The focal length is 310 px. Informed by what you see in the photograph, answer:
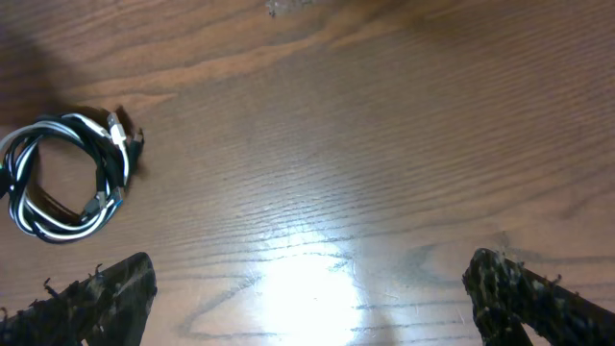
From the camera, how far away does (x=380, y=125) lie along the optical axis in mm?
256

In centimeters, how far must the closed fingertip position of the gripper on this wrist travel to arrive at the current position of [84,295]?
5.6

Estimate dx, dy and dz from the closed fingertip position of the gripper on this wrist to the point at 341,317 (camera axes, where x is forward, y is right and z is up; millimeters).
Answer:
(197, 35, -102)

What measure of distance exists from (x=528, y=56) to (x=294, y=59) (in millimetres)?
178

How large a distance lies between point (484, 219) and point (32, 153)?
420 mm

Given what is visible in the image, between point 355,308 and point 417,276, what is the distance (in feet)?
0.213

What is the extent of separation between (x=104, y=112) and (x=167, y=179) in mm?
86

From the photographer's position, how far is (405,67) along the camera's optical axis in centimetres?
24.6

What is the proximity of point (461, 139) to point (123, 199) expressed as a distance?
1.019ft

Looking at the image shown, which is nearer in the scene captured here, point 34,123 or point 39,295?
point 34,123

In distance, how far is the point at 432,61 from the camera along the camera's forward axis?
9.53 inches

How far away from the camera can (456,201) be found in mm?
258

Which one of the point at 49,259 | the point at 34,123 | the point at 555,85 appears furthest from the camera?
the point at 49,259

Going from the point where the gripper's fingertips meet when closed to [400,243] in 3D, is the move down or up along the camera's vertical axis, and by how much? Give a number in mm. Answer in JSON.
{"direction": "down", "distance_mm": 28}

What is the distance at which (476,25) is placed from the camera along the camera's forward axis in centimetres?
23.3

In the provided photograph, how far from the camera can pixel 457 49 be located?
23.8 cm

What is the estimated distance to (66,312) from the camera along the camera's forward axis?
63 mm

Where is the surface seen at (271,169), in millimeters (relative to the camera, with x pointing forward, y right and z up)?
(276, -29, 2)

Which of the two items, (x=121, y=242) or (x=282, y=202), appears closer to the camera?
(x=282, y=202)

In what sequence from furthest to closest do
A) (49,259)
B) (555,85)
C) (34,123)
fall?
(49,259)
(34,123)
(555,85)

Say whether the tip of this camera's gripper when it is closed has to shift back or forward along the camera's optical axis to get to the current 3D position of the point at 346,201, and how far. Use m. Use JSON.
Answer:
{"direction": "forward", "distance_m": 0.177}

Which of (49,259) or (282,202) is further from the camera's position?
(49,259)

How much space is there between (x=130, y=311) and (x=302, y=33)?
0.757 feet

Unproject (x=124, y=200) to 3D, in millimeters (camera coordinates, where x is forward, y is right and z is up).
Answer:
(302, -176, -28)

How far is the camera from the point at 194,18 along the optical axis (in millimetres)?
263

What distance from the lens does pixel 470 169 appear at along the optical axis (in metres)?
0.252

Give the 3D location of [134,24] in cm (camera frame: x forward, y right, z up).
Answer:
(27.1, -14.9, 12.9)
